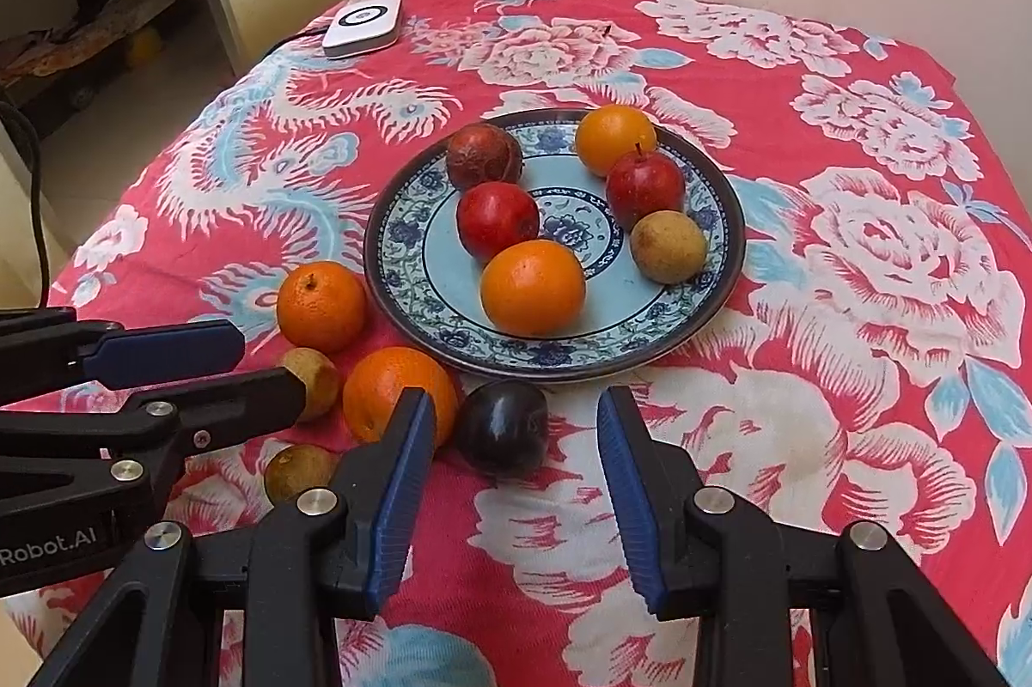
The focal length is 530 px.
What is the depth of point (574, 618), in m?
0.118
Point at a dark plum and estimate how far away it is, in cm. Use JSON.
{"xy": [506, 427], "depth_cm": 14.1}
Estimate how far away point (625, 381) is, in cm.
16.8
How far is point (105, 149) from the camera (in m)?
1.599
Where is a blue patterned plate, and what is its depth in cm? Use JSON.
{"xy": [433, 281], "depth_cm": 20.1}
